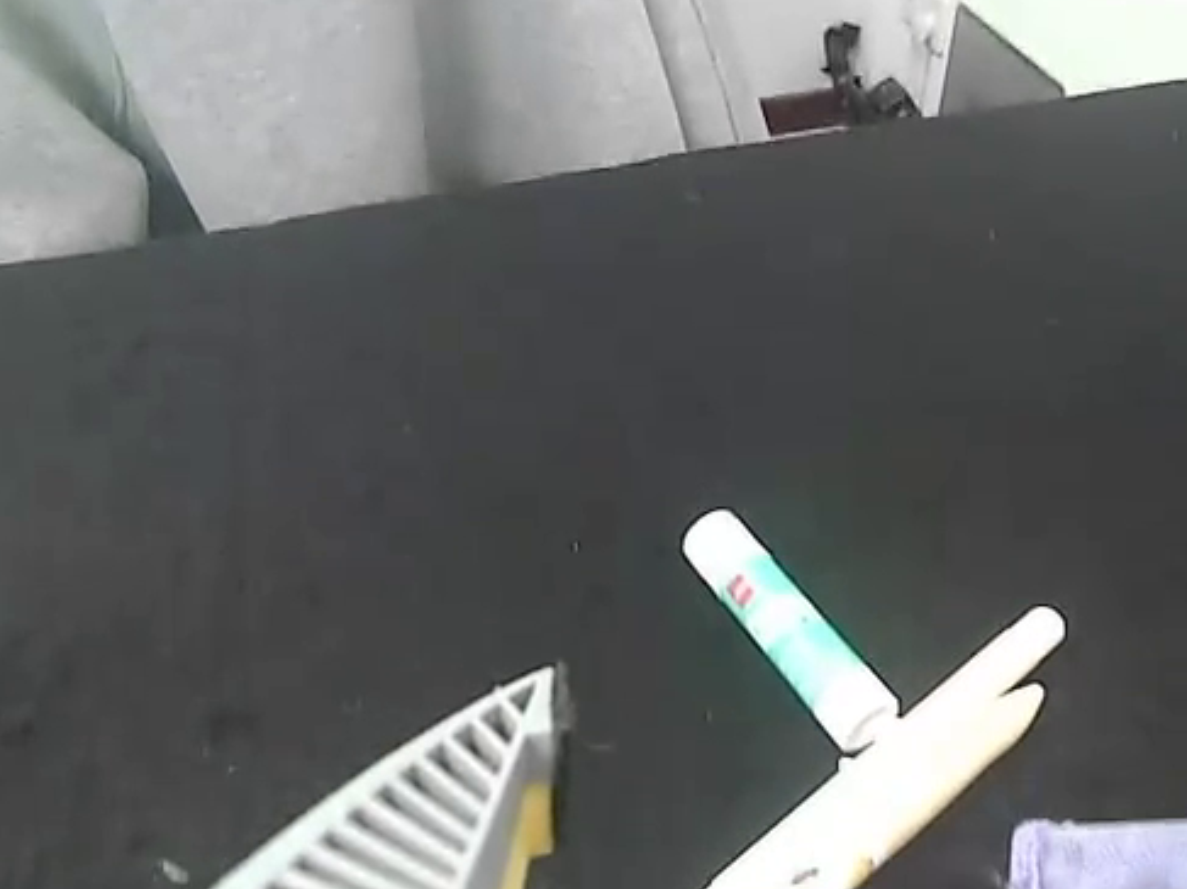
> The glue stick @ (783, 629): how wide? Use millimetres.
20 mm.
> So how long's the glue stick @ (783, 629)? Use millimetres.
80 mm.
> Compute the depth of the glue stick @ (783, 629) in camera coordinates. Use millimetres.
321 mm.
